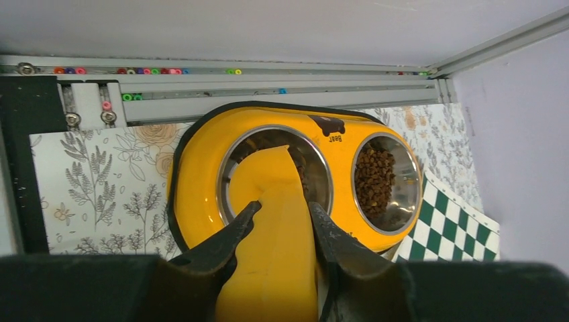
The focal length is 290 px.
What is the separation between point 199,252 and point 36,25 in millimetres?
289

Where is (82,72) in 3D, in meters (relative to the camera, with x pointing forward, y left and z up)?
(0.288, 0.205, 0.093)

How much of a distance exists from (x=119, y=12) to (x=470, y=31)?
0.494 metres

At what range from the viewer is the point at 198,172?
27.3 cm

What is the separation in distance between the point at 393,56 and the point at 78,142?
48.6 centimetres

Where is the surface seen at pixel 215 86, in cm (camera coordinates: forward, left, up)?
(35.5, 8.7, 9.6)

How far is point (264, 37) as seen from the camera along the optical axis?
0.349 metres

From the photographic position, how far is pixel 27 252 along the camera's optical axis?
22.9 centimetres

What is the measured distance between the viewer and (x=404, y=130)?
0.496 m

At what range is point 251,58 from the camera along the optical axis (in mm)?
398

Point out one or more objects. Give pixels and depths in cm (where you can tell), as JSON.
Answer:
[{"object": "orange scoop", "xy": [272, 194]}, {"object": "aluminium rail", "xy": [268, 94], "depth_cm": 38.8}, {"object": "yellow feeder", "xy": [202, 174], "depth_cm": 27.1}]

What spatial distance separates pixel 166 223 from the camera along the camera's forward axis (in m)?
0.284

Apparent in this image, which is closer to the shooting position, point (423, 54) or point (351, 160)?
point (351, 160)

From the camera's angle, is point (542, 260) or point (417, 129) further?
point (417, 129)

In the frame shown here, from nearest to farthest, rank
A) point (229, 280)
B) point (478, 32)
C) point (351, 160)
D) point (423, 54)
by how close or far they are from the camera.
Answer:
point (229, 280) → point (351, 160) → point (478, 32) → point (423, 54)

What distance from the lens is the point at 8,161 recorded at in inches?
9.15

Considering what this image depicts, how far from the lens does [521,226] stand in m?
0.568

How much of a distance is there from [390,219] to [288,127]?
8.17 inches
